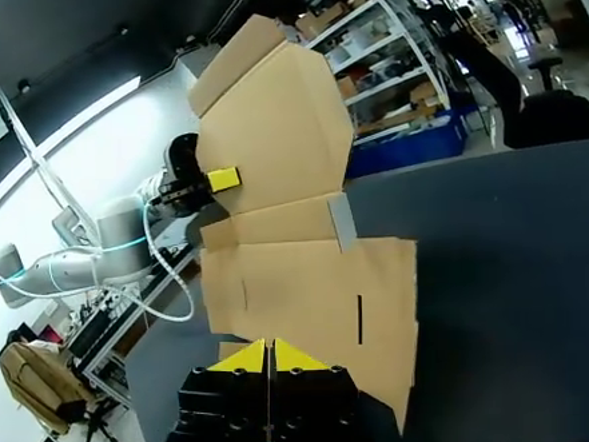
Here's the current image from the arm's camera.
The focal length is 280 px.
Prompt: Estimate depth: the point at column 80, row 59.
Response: 2.39m.

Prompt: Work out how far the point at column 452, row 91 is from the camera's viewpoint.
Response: 2.07m.

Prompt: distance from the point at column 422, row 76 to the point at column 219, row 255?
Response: 2.64m.

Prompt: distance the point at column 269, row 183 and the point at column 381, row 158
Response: 2.43m.

